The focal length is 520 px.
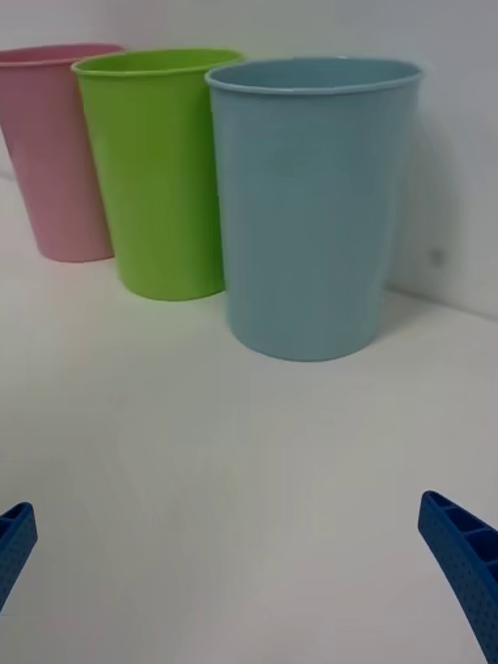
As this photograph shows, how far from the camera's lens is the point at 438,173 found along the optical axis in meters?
0.492

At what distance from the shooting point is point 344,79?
0.467 meters

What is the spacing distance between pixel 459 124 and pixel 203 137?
224mm

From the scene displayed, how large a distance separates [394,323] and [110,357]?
0.276m

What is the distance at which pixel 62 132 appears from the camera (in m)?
0.554

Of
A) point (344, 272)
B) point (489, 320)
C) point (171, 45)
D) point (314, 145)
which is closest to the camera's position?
point (314, 145)

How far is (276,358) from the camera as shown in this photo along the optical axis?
0.469 meters

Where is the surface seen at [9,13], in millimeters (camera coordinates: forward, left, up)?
(735, 338, 450)

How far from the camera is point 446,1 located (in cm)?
43.1

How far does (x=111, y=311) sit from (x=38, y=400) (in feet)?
0.481

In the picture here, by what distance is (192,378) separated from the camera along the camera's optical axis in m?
0.446

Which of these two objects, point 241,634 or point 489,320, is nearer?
point 241,634

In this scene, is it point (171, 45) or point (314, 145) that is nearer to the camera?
point (314, 145)

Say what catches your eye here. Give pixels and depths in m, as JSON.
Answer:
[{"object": "lime green bin", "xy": [161, 170], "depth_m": 0.480}, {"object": "light blue bin", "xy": [311, 207], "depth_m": 0.384}]

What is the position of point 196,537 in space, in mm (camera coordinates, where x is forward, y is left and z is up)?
(313, 33, -129)

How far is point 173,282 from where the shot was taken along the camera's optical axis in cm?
54.7

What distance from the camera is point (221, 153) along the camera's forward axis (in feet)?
1.348

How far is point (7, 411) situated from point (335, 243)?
29.8 centimetres
